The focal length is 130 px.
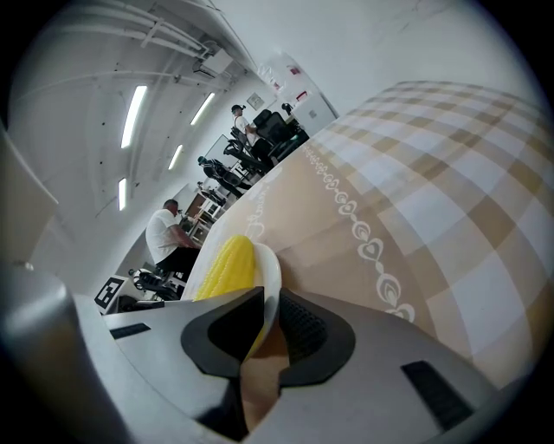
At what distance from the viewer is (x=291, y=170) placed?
0.881 ft

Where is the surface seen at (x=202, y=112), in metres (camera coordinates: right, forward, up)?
(-2.355, 3.125, 3.586)

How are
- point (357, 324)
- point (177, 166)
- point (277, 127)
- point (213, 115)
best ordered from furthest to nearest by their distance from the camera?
point (177, 166) > point (213, 115) > point (277, 127) > point (357, 324)

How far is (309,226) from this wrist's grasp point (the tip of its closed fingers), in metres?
0.070

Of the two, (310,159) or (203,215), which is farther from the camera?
(203,215)

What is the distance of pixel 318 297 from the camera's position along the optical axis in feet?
0.270

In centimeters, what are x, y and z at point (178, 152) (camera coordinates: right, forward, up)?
(-338.3, 363.1, 248.6)

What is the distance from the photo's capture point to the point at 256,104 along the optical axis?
3503 millimetres

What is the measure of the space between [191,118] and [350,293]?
5403mm

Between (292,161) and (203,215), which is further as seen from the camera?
(203,215)

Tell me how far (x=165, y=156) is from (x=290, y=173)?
5.466 m

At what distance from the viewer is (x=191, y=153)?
376.9 centimetres

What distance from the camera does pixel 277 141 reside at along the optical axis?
2.026 m

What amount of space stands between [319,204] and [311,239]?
4.5 centimetres

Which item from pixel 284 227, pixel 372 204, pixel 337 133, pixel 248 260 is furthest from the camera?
pixel 337 133

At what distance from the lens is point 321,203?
0.458ft

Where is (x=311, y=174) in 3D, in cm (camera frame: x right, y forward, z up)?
(5.8, 19.4, 7.6)

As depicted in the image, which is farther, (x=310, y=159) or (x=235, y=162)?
(x=235, y=162)

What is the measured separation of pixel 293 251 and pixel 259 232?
0.089 metres

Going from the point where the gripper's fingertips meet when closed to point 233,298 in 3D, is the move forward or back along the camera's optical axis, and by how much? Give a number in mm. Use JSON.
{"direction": "back", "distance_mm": 26}

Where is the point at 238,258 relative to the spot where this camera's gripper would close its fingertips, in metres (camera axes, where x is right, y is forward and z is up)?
(-0.032, 0.028, 0.014)

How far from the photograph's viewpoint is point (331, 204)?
0.127 metres

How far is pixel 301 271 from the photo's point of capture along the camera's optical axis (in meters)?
0.107

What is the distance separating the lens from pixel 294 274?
0.110m

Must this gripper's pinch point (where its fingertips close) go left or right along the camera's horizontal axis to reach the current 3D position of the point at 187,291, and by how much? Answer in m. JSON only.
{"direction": "left", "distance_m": 0.241}

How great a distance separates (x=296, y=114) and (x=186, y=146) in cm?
453.4

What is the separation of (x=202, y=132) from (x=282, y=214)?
5.102 metres
